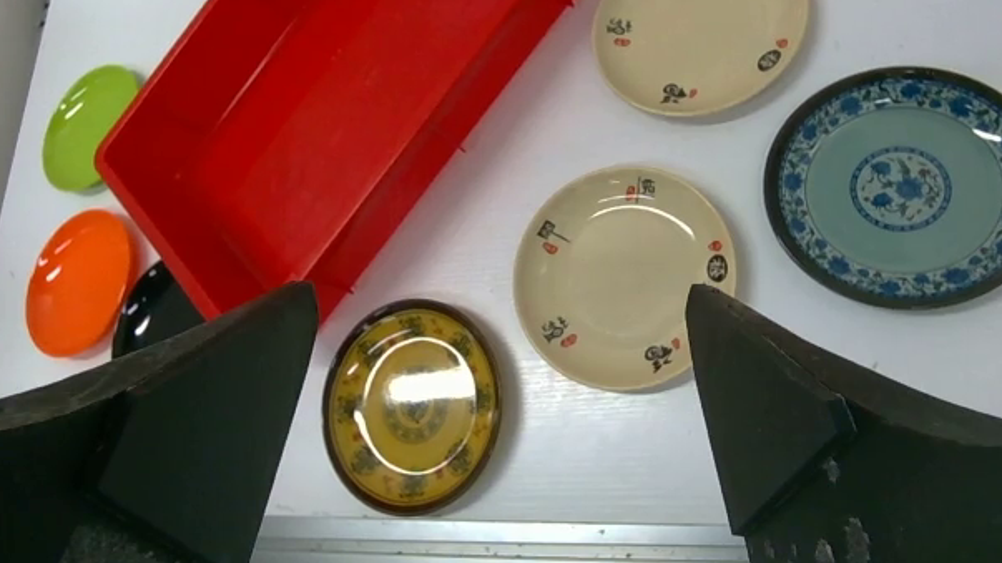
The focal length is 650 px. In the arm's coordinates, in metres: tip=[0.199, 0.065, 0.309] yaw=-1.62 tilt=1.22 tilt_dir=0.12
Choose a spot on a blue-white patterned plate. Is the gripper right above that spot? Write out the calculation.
Blue-white patterned plate: pixel (903, 185)
Spot straight below the gripper: (711, 381)
Offset right in the image ≈ 0.124 m
Offset up in the image ≈ 0.113 m
Image right, in the arm's axes = (cos(yaw), sin(yaw)) = (cos(-1.62), sin(-1.62)) = (-0.049, -0.999)
Image up, in the arm's axes = (-sin(yaw), cos(yaw)) = (0.999, -0.049)
Move = offset right × image right + offset up × image up = 0.124 × (-0.049, -0.999) + 0.113 × (0.999, -0.049) = (0.107, -0.129) m
New position = tip + move = (0.199, 0.065) + (0.107, -0.129) = (0.306, -0.064) m
Distance to move = √(0.107² + (-0.129)²) = 0.168 m
Lined up (within 0.02 m)? 0.168 ≥ 0.02, so no
